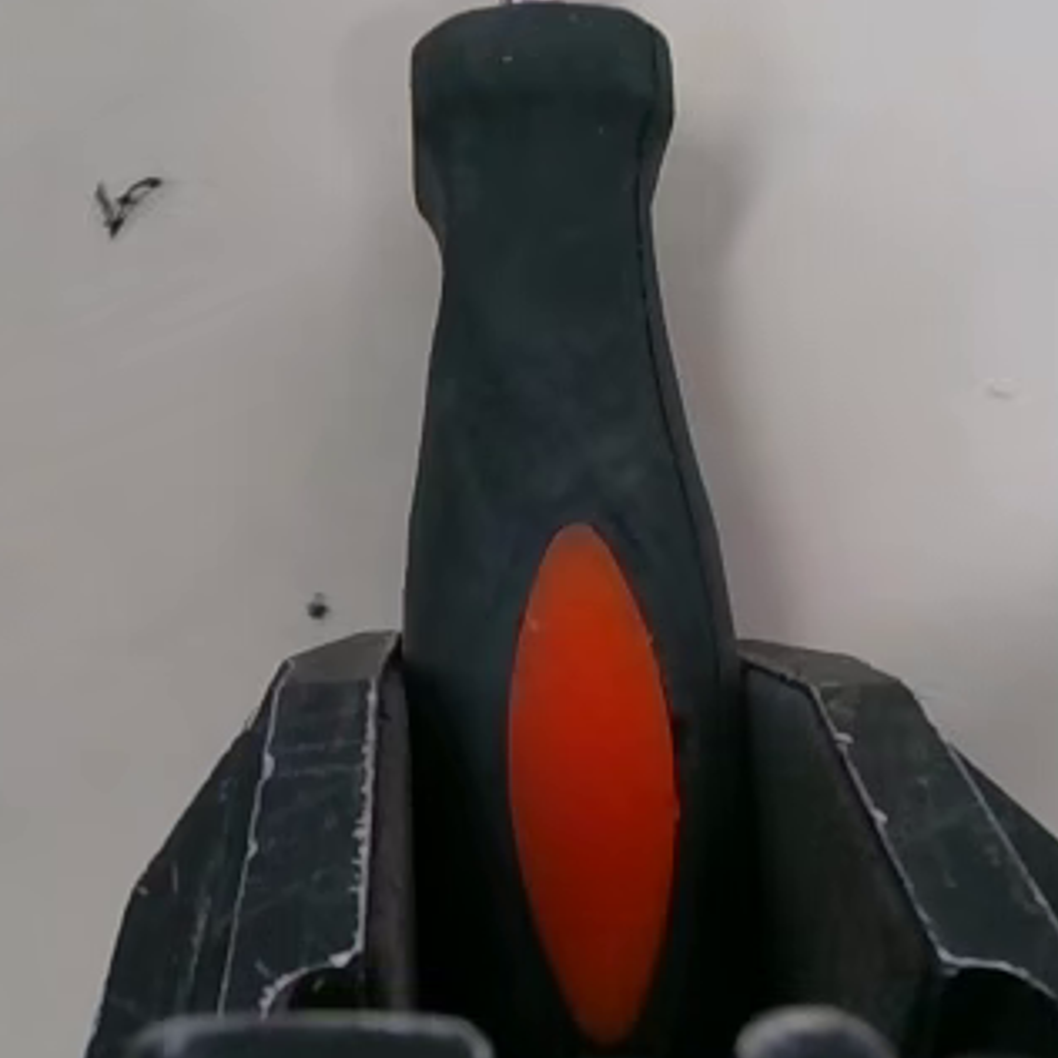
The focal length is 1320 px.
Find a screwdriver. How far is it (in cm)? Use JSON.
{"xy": [570, 647], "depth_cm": 8.8}
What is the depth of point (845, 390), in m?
0.106
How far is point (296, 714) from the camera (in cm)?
8.8
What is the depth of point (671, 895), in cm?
8.2
